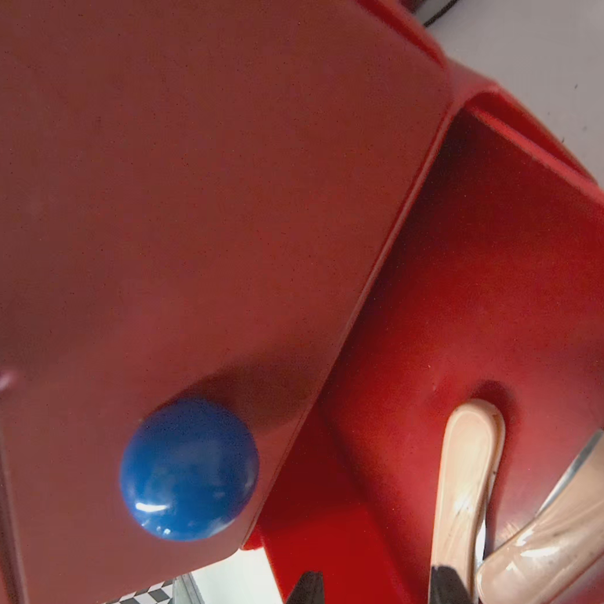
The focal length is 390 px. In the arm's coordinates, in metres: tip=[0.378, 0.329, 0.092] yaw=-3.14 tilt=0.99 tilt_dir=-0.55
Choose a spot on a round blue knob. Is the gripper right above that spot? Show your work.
Round blue knob: pixel (190, 457)
Where the gripper would land: (524, 509)
Gap right in the picture: about -0.018 m
Gap up in the picture: about 0.030 m
Picture right, in the arm's axes = (cos(yaw), sin(yaw)) = (cos(-3.14), sin(-3.14)) = (-1.000, -0.002)
Picture up, in the arm's axes = (-sin(yaw), cos(yaw)) = (0.002, -1.000)
Move = gap right * picture right + gap up * picture up = -0.018 * (-1.000, -0.002) + 0.030 * (0.002, -1.000) = (0.018, -0.030) m
New position = tip + move = (0.378, 0.329) + (0.018, -0.030) = (0.396, 0.299) m
Distance to move = sqrt(0.018^2 + (-0.030)^2) = 0.035 m
Lined up (within 0.02 m)? 0.035 >= 0.02, so no
